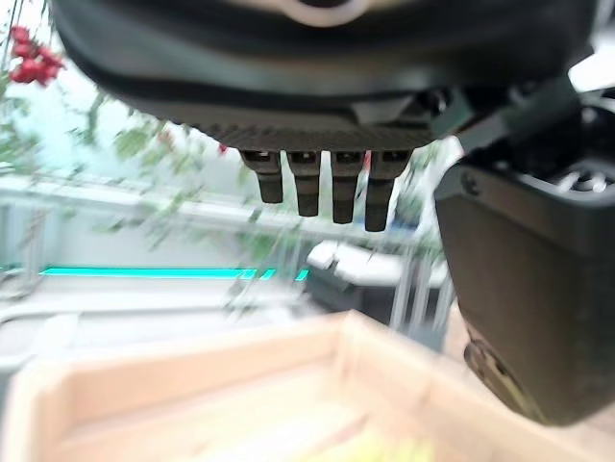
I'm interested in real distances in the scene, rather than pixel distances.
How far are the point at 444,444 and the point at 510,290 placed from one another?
32.1 cm

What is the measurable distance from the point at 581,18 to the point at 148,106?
0.068 metres

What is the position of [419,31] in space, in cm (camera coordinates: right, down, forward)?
(1.3, -3.0, 4.2)

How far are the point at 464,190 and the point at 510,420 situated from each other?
291 mm

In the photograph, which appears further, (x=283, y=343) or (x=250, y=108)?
(x=283, y=343)

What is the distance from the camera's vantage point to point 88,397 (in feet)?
0.795

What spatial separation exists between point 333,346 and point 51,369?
300 millimetres

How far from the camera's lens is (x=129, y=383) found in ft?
0.856

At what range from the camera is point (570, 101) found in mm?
51

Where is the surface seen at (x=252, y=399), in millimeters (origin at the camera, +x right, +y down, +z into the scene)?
(-84, 185, 337)

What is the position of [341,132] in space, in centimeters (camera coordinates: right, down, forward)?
(0.4, -2.3, 6.2)

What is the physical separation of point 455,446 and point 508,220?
1.087 ft

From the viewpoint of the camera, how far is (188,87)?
49 millimetres

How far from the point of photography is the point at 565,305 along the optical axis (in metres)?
0.058

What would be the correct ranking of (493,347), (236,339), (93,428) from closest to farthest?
(493,347)
(93,428)
(236,339)

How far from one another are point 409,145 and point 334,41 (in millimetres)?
33

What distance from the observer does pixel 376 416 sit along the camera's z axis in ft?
1.200

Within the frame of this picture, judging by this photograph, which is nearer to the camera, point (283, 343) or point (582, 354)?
point (582, 354)

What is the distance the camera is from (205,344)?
30.2 centimetres

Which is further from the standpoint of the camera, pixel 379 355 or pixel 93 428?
pixel 379 355

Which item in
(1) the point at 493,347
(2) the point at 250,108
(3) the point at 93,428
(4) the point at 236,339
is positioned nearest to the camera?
(2) the point at 250,108

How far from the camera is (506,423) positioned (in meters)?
0.262

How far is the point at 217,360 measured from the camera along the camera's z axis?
1.022 ft
